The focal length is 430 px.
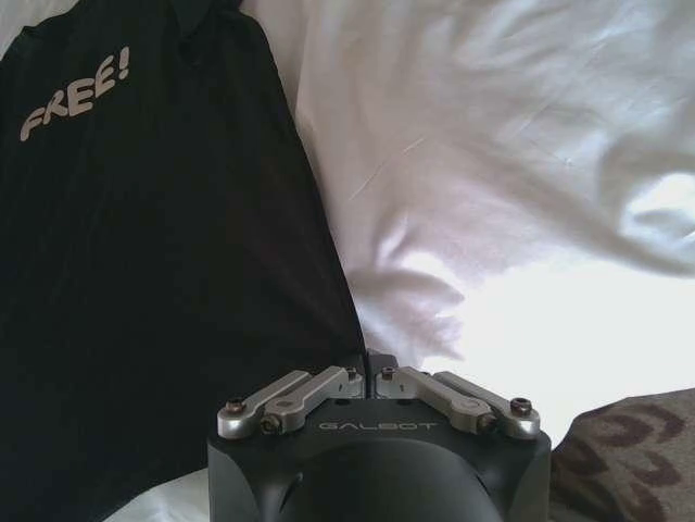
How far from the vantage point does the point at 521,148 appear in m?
0.23

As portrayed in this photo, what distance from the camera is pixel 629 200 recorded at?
0.21 meters

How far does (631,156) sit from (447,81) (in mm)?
106

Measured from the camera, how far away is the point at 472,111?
24.0 cm

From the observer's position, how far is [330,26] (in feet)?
0.96

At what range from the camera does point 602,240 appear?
213 mm

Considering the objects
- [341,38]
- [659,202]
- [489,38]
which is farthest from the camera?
[341,38]

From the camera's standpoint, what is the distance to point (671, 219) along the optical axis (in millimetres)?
205

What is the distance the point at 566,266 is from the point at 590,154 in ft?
0.20

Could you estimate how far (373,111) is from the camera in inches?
10.33

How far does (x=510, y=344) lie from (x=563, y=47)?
16.5 centimetres

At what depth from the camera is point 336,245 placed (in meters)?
0.28

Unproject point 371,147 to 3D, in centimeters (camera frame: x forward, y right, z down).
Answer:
(25.9, 1.8, -7.1)

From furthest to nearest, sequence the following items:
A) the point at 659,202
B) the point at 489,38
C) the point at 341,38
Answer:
the point at 341,38, the point at 489,38, the point at 659,202

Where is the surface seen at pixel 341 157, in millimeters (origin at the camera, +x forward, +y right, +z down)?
(267, -1, -67)

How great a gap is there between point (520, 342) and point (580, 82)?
0.14 m

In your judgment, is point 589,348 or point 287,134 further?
point 287,134

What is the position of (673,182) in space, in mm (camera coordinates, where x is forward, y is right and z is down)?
(205, 161, -40)

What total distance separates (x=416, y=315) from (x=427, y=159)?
0.293 ft

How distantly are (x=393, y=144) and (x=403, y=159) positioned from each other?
12mm

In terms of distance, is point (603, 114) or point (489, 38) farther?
point (489, 38)

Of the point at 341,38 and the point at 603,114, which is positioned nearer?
the point at 603,114

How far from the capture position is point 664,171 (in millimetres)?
207
